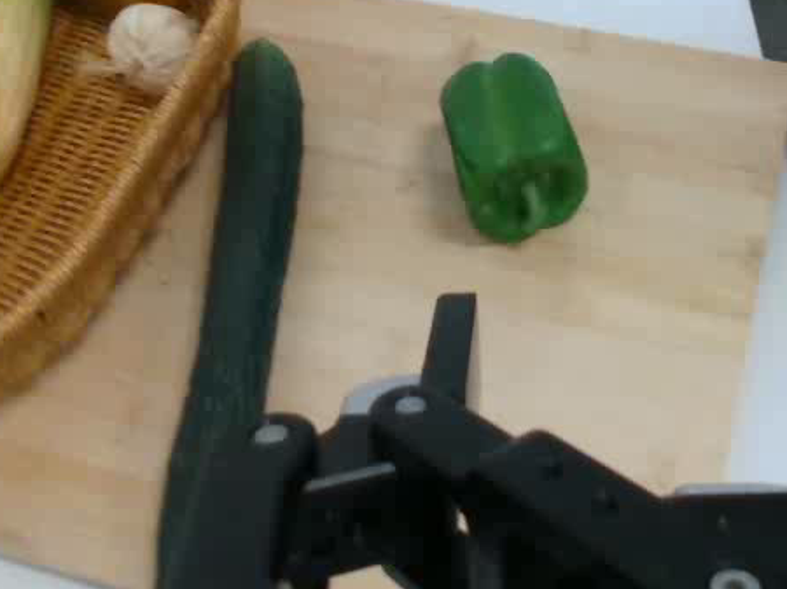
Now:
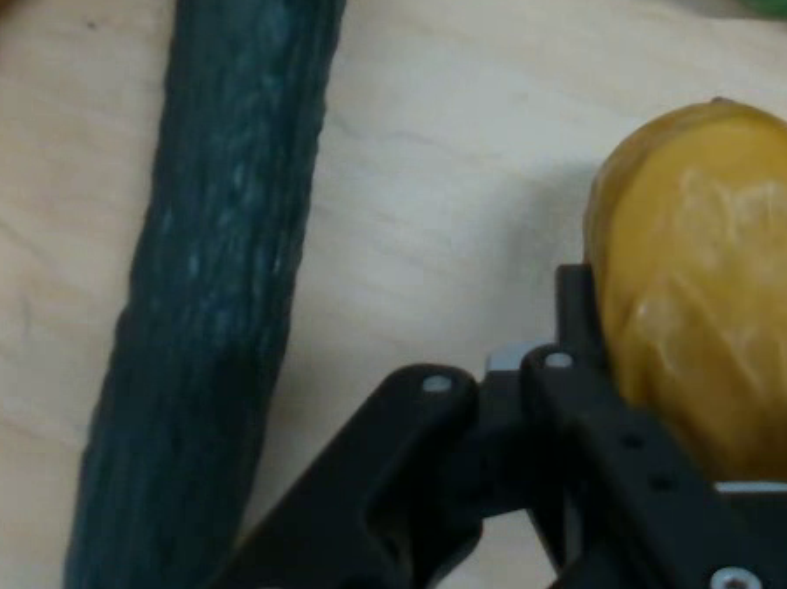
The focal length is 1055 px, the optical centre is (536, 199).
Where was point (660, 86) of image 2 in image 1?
[448, 280]
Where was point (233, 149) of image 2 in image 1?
[238, 318]
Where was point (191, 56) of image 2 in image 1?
[217, 281]
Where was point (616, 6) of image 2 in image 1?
[425, 246]
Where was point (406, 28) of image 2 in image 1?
[321, 268]
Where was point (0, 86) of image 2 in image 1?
[118, 317]
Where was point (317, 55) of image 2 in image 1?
[276, 277]
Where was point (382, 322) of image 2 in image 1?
[313, 405]
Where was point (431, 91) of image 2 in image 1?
[334, 295]
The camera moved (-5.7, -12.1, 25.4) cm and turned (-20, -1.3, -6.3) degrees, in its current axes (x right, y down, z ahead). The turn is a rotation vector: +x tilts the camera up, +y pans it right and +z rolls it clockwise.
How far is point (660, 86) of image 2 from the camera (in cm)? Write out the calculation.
Match in image 1: (448, 280)
Lens distortion: small
Without the rotation = (448, 280) rotated by (20, 1.3, 6.3) degrees = (482, -104)
Shift in y = -104 - 86 = -190 px
Pixels from centre = -104 - 199 = -303 px
Depth = (focal length * move down - pixels from centre * move ahead) / shift = (1055 * (-12.1) - (-303) * 25.4) / (-190) = (-12765.5 - (-7696.2)) / (-190) = -5069.3 / (-190) = 26.7 cm
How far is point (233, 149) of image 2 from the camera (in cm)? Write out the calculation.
Match in image 1: (238, 318)
Lens distortion: small
Without the rotation = (238, 318) rotated by (20, 1.3, 6.3) degrees = (265, -88)
Shift in y = -88 - 149 = -237 px
Pixels from centre = -88 - 199 = -287 px
Depth = (focal length * move down - pixels from centre * move ahead) / shift = (1055 * (-12.1) - (-287) * 25.4) / (-237) = (-12765.5 - (-7289.8)) / (-237) = -5475.7 / (-237) = 23.1 cm
